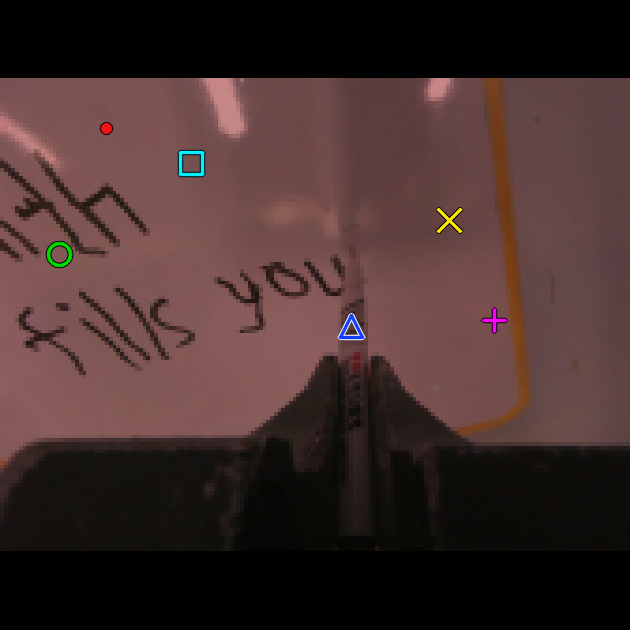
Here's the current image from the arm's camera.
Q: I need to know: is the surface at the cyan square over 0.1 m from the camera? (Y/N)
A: Y
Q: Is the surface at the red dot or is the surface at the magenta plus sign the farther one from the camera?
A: surface at the magenta plus sign
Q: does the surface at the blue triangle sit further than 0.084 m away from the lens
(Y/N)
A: Y
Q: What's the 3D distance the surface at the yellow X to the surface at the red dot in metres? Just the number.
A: 0.140
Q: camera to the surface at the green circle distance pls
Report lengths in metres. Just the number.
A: 0.199
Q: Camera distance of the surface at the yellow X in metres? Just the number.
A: 0.182
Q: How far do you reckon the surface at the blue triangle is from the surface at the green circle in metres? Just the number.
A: 0.139
